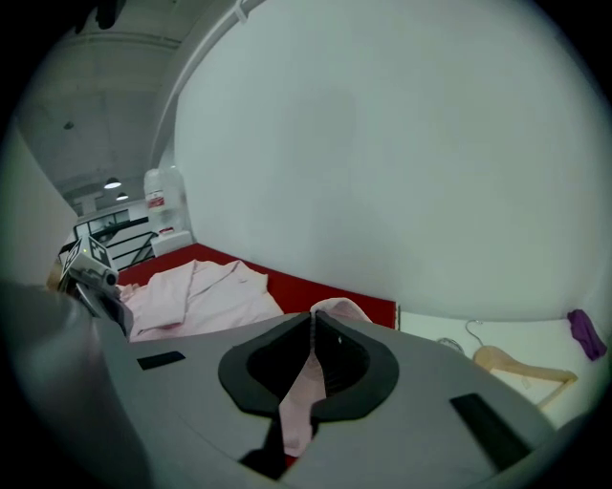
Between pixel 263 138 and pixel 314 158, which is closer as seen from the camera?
pixel 314 158

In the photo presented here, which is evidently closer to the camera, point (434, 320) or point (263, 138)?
point (434, 320)

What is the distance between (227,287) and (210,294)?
0.05m

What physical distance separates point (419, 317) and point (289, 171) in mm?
458

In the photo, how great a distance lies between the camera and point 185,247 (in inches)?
30.45

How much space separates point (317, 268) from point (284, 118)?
418 mm

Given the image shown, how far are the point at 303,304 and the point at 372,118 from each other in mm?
426

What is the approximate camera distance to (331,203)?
322 millimetres

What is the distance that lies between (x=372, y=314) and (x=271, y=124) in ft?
1.79

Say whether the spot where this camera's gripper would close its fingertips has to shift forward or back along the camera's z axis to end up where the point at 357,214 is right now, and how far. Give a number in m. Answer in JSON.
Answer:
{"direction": "forward", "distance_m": 0.192}

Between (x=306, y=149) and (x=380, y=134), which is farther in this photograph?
(x=306, y=149)

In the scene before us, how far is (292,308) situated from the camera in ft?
1.02

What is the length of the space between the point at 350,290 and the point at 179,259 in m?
0.83

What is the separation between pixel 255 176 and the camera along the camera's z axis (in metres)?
0.41

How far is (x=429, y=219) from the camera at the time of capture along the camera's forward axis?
0.23 metres

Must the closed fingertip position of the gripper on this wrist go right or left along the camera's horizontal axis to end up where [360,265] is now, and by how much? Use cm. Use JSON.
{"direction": "right", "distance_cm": 12.1}

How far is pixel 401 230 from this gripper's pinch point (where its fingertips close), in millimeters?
253

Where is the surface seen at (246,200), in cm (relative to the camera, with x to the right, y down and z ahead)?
(-22.9, -15.2, 46.9)

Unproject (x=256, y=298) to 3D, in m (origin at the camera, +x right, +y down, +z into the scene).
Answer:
(-0.135, 0.135, 0.330)

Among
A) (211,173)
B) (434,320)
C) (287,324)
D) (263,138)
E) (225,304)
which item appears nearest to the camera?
(287,324)

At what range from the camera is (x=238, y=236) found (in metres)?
0.55

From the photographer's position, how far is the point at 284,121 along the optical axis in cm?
31.3

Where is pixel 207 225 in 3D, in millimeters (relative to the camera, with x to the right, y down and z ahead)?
(-587, -99, 705)

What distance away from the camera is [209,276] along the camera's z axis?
0.43 m

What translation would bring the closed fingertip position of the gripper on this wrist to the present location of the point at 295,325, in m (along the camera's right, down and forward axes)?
(-0.003, 0.000, -0.020)

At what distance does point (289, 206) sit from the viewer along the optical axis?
15.12 inches

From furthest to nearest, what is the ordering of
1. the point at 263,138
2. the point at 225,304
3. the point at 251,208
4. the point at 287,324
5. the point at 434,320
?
the point at 251,208 → the point at 263,138 → the point at 225,304 → the point at 434,320 → the point at 287,324
